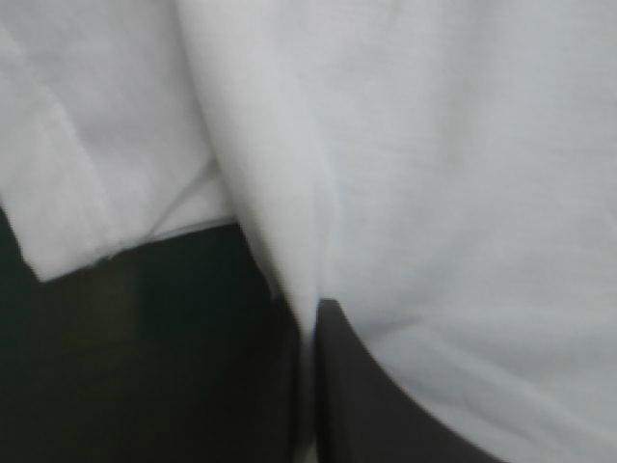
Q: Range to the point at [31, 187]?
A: approximately 12 centimetres
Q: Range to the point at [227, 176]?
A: approximately 11 centimetres
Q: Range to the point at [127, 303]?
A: approximately 12 centimetres
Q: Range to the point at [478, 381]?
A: approximately 12 centimetres
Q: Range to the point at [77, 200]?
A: approximately 12 centimetres
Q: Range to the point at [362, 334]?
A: approximately 12 centimetres
